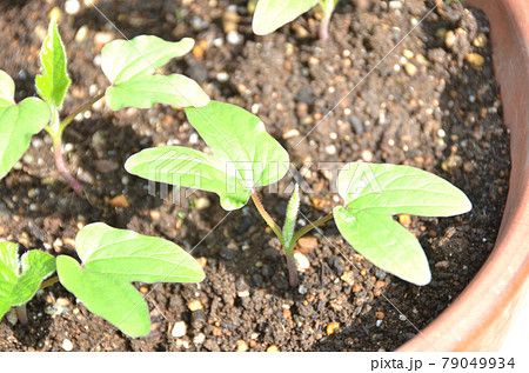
Q: Roughly how long would you say the young sprout @ (270, 165) is? Answer in a sentence.
A: The maximum extent of the young sprout @ (270, 165) is roughly 88 mm.
Q: Roughly how long would you say the green seedling leaf @ (226, 158) is? Answer in a sentence.
A: The maximum extent of the green seedling leaf @ (226, 158) is roughly 42 mm.
Q: Judging by the image, how wide do you think the green stem @ (266, 215) is? Answer in a sentence.
A: A gripper closing on the green stem @ (266, 215) needs an opening of about 2 mm.
Q: What would you say the width of the leaf stem @ (61, 164) is? Answer in a sentence.
A: The width of the leaf stem @ (61, 164) is 2 mm.
